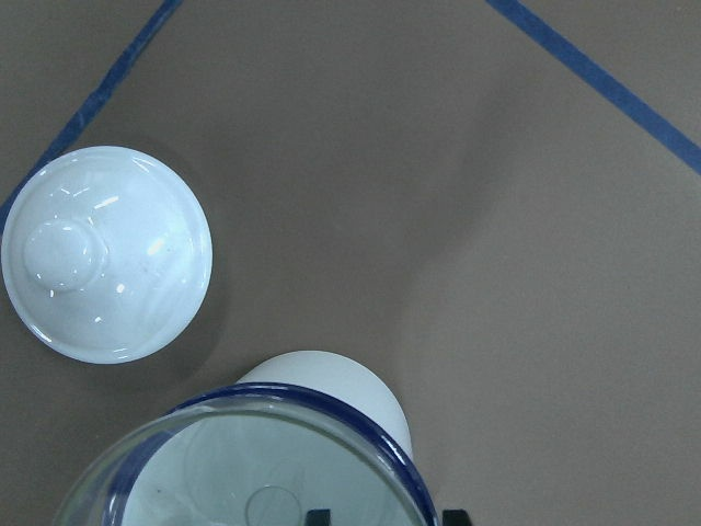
The distance between the lens and the spot at (566, 113) is 24.3 centimeters.
From the camera's viewpoint, the closer of the spot at (31, 344) and the spot at (332, 407) is the spot at (332, 407).
The z-distance from the camera to the spot at (670, 431) is 24.1 centimeters.
The z-distance from the camera to the spot at (452, 92) is 24.7 centimeters.
The estimated distance from the spot at (452, 92) to the spot at (332, 407) is 16.5 centimeters.
From the lens, the spot at (372, 93) is about 25.0 centimeters away.
